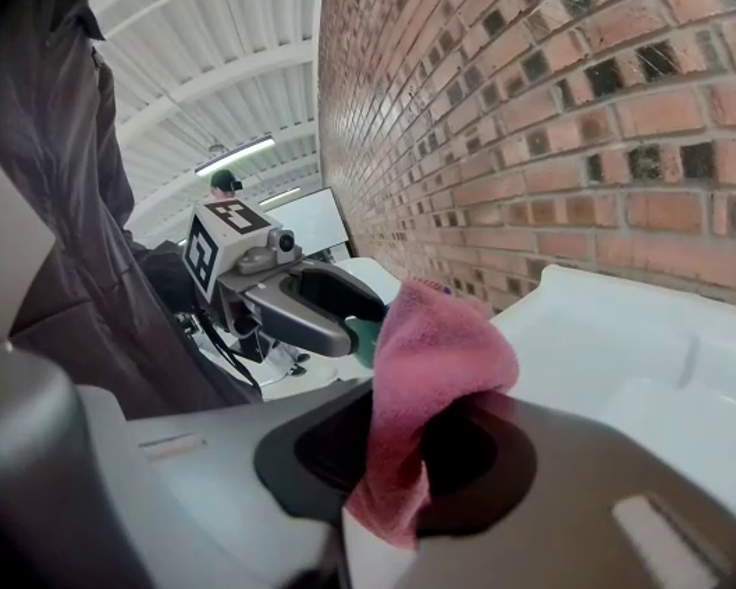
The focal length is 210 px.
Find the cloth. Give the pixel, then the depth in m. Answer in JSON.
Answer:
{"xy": [429, 358], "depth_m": 0.079}

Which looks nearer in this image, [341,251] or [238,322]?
[238,322]

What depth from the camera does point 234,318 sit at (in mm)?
176

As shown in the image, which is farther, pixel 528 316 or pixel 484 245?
pixel 484 245

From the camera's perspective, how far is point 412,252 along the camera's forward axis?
3.431ft

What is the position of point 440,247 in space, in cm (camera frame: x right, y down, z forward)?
(26.8, -17.6, 73.9)

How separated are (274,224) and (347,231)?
3269 millimetres

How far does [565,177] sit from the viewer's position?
217mm

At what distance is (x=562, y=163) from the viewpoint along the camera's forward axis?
0.210 metres

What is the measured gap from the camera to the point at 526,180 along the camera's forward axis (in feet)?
0.956

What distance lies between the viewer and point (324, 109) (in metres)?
1.623

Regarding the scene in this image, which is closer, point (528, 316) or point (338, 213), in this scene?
point (528, 316)

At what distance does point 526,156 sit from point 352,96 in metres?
1.093

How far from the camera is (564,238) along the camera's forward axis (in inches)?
10.60

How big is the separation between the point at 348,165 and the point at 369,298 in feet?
5.786

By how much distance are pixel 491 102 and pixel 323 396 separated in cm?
51.1

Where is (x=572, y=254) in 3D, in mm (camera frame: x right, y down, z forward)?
(355, -65, 264)

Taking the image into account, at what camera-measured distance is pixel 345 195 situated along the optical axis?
7.610 feet
